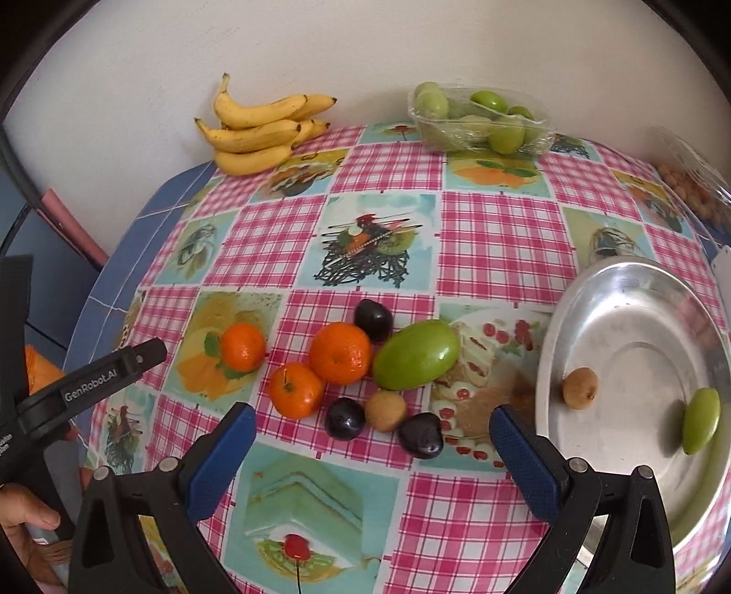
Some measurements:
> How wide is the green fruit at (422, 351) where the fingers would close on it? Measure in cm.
3.5 cm
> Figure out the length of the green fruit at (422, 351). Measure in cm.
5.6 cm
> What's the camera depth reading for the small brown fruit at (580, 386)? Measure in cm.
13.3 cm
